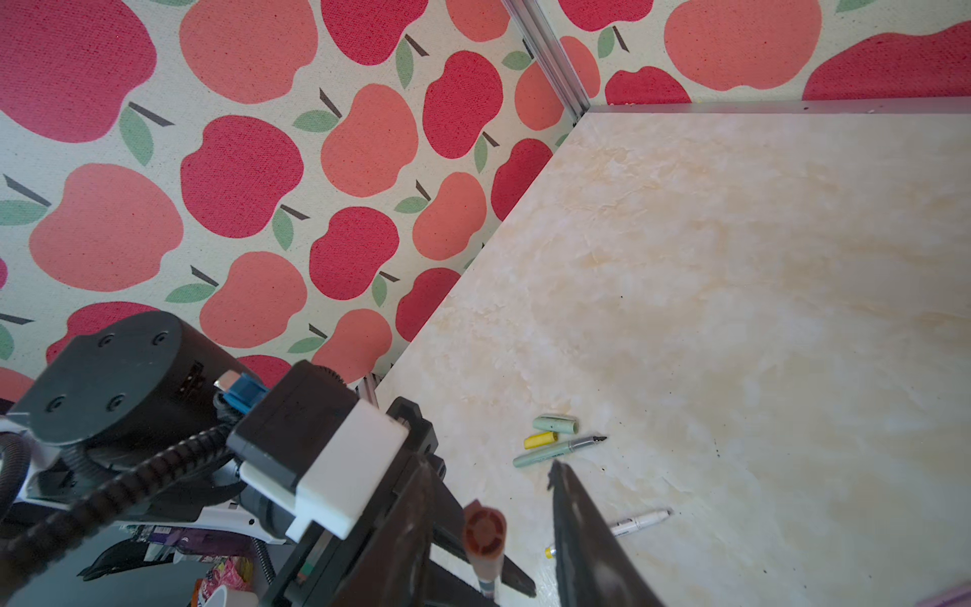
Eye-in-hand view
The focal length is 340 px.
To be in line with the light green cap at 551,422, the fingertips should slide 0.077m to the right.
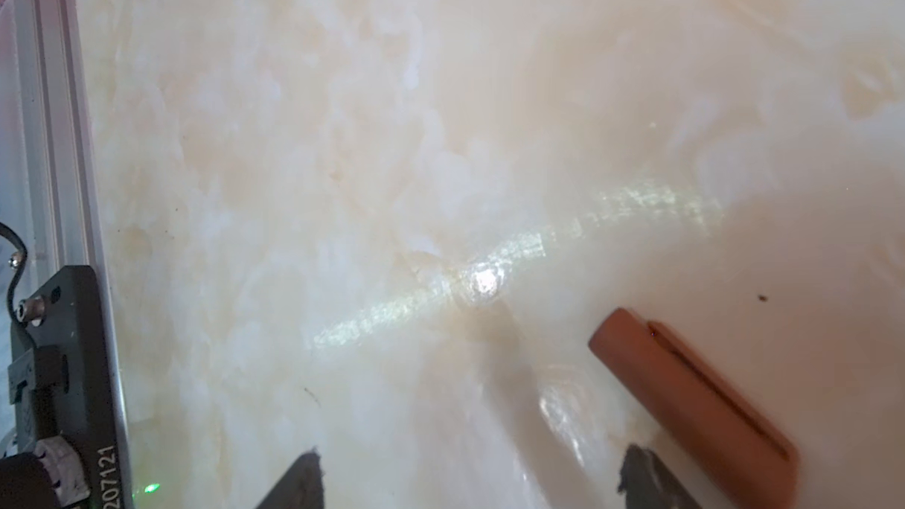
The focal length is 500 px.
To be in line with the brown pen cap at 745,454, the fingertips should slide 0.050m to the right.
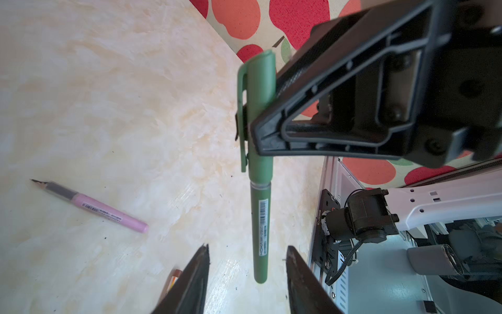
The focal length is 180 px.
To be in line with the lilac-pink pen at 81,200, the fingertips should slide 0.181m to the left.
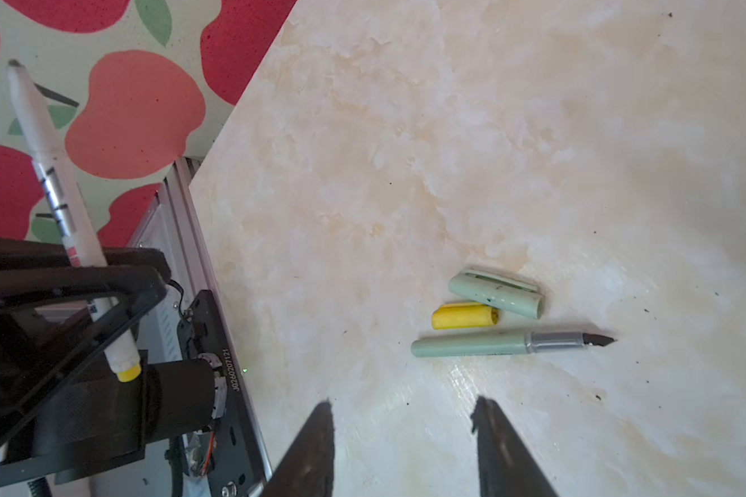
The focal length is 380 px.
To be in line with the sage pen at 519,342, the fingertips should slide 0.068m to the right.
